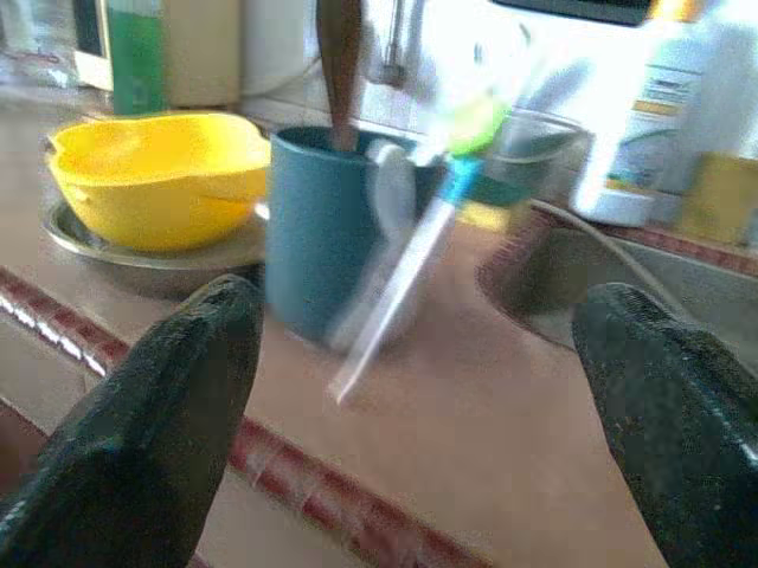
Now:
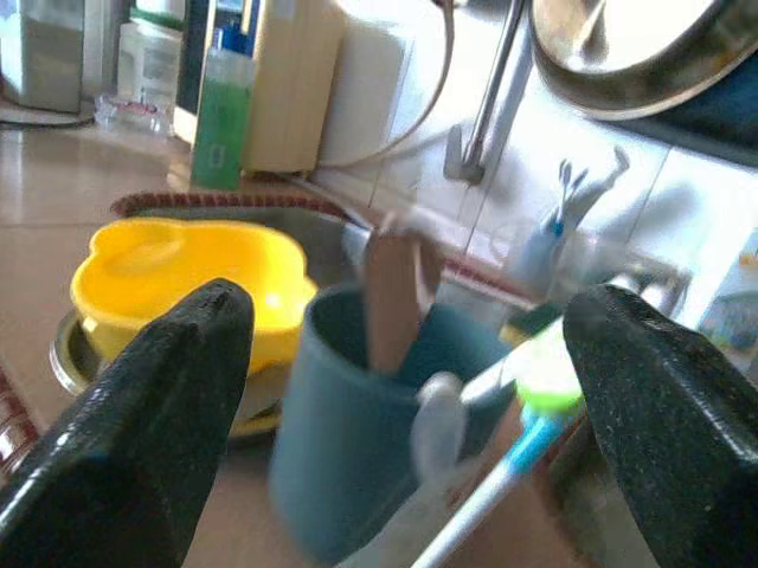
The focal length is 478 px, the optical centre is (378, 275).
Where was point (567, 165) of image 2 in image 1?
[480, 47]
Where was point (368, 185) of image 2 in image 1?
[297, 106]
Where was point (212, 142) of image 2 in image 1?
[130, 78]
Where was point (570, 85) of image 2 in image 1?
out of view
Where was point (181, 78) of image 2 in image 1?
[77, 22]
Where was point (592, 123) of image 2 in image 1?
[497, 5]
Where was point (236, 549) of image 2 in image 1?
hidden
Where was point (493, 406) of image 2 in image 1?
[435, 166]
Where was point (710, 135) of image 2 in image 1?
out of view
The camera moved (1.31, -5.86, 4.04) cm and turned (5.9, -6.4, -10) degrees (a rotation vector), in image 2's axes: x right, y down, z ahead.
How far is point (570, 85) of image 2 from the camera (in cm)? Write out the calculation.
In image 1: out of view, so can't triangulate
Depth ≈ 53.0 cm
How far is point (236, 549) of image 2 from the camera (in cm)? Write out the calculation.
In image 1: hidden, so can't triangulate
Depth ≈ 18.5 cm
